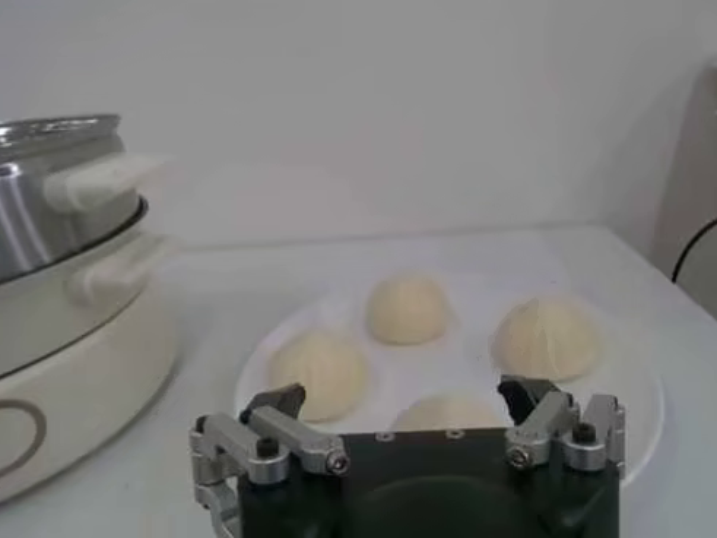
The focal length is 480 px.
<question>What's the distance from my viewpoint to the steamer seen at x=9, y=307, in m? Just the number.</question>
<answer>0.307</answer>
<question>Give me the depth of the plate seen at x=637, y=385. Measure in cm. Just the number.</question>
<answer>33.1</answer>
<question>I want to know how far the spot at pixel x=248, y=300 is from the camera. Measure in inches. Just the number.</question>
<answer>21.2</answer>
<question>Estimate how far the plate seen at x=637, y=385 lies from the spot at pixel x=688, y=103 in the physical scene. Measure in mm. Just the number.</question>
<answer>447</answer>
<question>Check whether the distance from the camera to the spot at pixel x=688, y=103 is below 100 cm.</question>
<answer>yep</answer>
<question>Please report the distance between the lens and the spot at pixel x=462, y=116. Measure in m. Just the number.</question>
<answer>0.617</answer>
